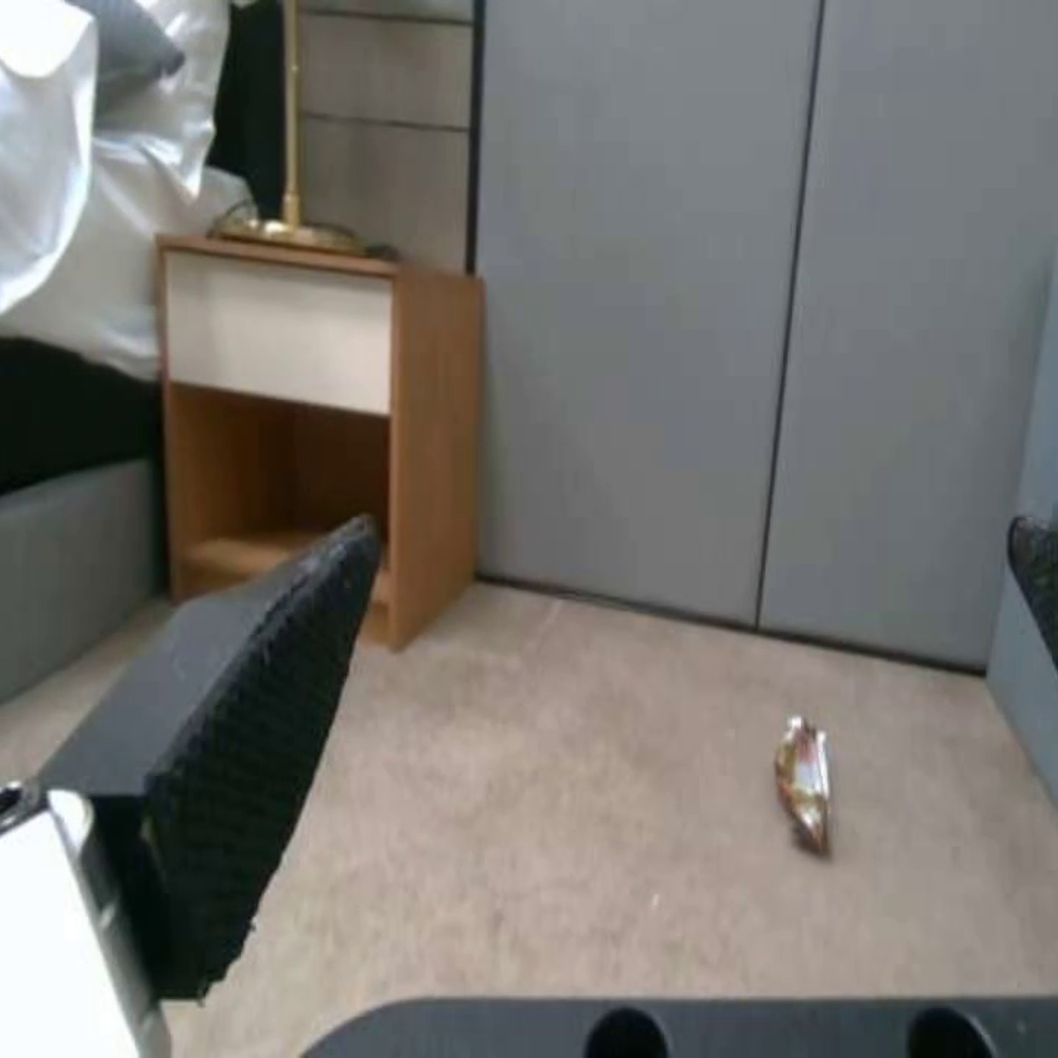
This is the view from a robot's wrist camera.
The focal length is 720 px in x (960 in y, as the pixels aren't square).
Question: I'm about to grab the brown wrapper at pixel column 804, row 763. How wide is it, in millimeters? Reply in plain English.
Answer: Roughly 64 mm.

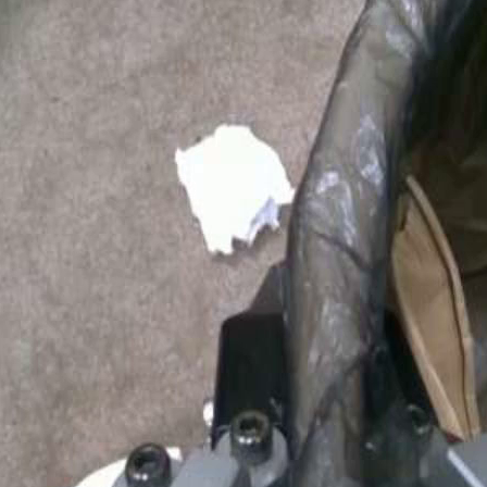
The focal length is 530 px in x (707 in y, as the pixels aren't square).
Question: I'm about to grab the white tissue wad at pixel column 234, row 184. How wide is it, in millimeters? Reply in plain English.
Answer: Roughly 92 mm.

